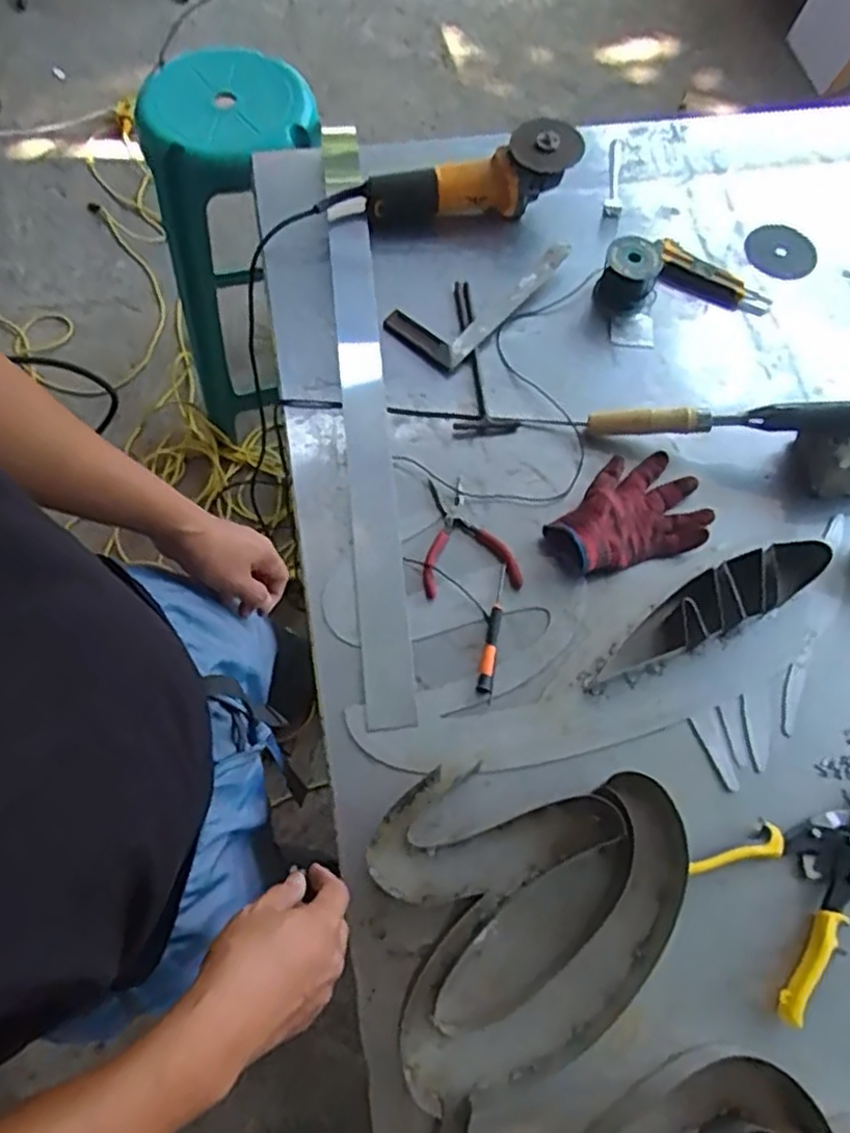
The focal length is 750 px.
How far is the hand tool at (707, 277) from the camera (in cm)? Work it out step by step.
Edges: (656, 245), (770, 309)
Real size across the line of sight ≈ 17.3 cm
Size in the image = sqrt((770 - 656)^2 + (309 - 245)^2) = 131 px
Distance = focal length * real size / size in the image = 750 * 17.3 / 131 = 99.0 cm
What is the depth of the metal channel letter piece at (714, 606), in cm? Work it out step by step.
Edges: (595, 679), (832, 550)
Real size across the line of sight ≈ 28.2 cm
Size in the image = sqrt((832 - 595)^2 + (679 - 550)^2) = 270 px
Distance = focal length * real size / size in the image = 750 * 28.2 / 270 = 78.3 cm
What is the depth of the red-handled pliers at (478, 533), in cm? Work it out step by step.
Edges: (429, 479), (429, 600)
Real size across the line of sight ≈ 13.4 cm
Size in the image = 600 - 479 = 121 px
Distance = focal length * real size / size in the image = 750 * 13.4 / 121 = 83.1 cm
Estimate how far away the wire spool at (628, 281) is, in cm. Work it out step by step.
Edges: (643, 238), (612, 316)
Real size across the line of sight ≈ 10.6 cm
Size in the image = sqrt((643 - 612)^2 + (316 - 238)^2) = 84 px
Distance = focal length * real size / size in the image = 750 * 10.6 / 84 = 94.6 cm
